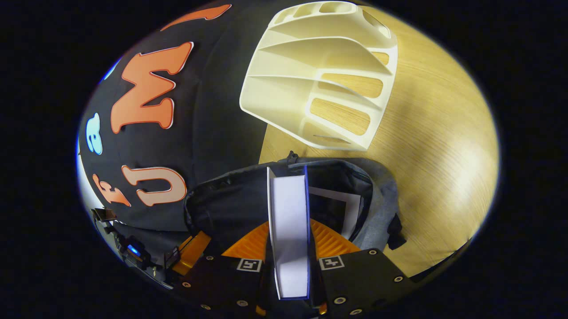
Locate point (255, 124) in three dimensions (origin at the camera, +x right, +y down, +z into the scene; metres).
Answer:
(-0.123, -0.186, 0.580)

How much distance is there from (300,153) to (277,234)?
1.168 feet

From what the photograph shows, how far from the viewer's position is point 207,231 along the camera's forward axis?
0.655 feet

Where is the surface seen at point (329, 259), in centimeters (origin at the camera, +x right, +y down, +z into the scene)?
(2.6, 6.3, 6.1)

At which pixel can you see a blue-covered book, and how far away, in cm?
(288, 230), 9.2 cm

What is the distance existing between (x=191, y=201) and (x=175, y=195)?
573 millimetres

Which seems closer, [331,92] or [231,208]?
[231,208]

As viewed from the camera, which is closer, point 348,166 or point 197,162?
point 348,166

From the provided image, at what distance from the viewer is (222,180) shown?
20.8cm

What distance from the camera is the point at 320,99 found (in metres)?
0.316

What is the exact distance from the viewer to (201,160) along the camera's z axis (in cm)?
53.9

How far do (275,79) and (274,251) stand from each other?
358 mm

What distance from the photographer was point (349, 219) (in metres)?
0.225

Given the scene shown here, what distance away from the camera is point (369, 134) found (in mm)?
219

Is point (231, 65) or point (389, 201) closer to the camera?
point (389, 201)

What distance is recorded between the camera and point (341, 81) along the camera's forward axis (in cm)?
24.9

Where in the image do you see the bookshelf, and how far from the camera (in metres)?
(319, 75), 0.298 metres

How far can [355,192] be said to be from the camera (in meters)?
0.217

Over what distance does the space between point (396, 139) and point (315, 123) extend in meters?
0.193
